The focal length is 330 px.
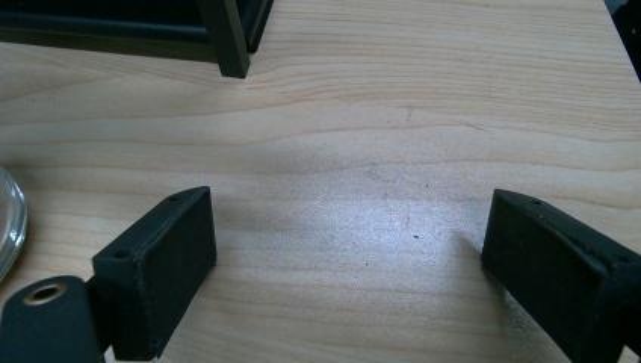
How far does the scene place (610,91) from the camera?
17.3cm

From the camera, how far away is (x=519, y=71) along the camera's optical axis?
0.179 metres

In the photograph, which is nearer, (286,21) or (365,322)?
(365,322)

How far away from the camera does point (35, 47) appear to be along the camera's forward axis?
7.44 inches

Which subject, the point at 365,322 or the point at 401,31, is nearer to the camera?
the point at 365,322

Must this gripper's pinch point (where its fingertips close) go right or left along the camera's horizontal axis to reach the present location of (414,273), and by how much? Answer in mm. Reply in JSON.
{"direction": "right", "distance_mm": 30}

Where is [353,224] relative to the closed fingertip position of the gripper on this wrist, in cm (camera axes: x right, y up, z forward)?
(0.5, -1.2, 2.9)

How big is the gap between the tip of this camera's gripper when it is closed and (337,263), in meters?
0.035

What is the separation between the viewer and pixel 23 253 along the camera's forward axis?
0.451 ft

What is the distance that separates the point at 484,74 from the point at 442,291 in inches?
4.72

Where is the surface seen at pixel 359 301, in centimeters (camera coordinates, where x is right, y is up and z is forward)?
(1.5, -4.7, 12.8)

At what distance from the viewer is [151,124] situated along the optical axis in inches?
6.48

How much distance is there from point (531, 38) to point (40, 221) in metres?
0.272

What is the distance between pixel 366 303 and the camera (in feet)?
0.419

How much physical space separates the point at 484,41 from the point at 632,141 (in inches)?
3.51

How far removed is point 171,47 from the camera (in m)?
0.189

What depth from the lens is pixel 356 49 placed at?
18.8 cm

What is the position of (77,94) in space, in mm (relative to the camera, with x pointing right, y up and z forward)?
(-129, 46, 174)

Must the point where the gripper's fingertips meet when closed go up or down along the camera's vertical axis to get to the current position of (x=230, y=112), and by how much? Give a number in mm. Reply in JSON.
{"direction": "up", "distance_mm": 42}

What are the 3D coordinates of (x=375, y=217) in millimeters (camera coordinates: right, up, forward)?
(24, -16, 143)

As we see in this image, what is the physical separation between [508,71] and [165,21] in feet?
0.607

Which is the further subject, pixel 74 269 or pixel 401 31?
pixel 401 31

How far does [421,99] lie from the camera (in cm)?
17.1

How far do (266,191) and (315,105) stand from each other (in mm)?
53

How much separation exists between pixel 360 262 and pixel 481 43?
14.8 centimetres
